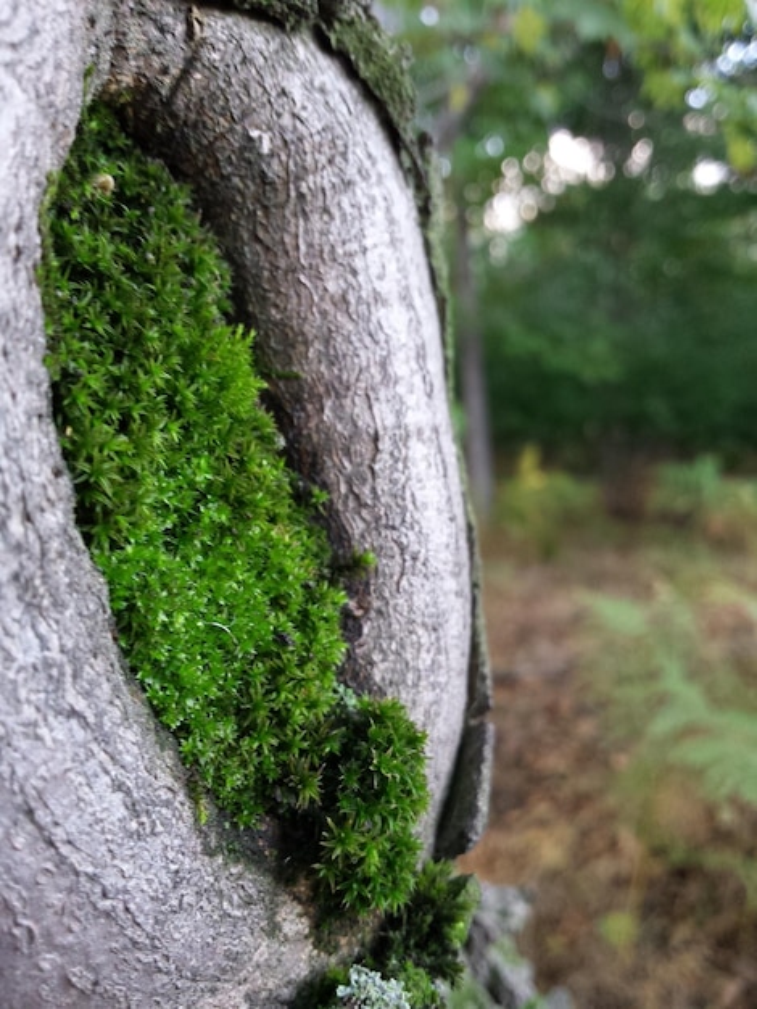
1. The moss clump at (x=210, y=527) — depth in centimeters?
24.9 centimeters
2. How far off is the spot at (x=298, y=826) from whoever took this picture in centimeters?
25.4 centimeters
3. Range to the spot at (x=318, y=481) in centimeters?
26.2 centimeters
4. So how far is the spot at (x=53, y=637) from the moss clump at (x=210, y=527) in centimeters?
4.2 centimeters
5. Compute the norm of the vector from the spot at (x=277, y=597) to the spot at (x=298, y=826). [centimeters]
5.4 centimeters
6. From this vantage point, how far off is the spot at (x=277, y=597) in centimeters?
25.5 centimeters
7. What's the camera's distance to the spot at (x=53, y=637) in centimeters?
23.1 centimeters
